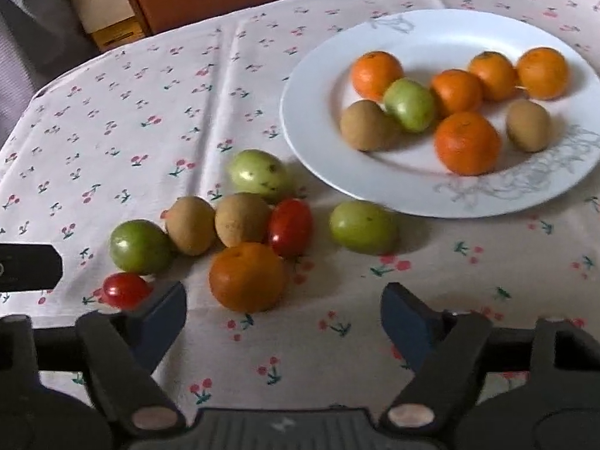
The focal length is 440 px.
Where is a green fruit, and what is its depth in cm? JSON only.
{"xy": [361, 225], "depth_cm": 18.4}
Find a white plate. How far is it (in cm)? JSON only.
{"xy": [406, 180], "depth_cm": 20.7}
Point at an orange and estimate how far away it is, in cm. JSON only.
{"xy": [468, 143], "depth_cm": 19.2}
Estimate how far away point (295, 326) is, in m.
0.178
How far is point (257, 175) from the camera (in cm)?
22.0
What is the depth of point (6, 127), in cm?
57.0
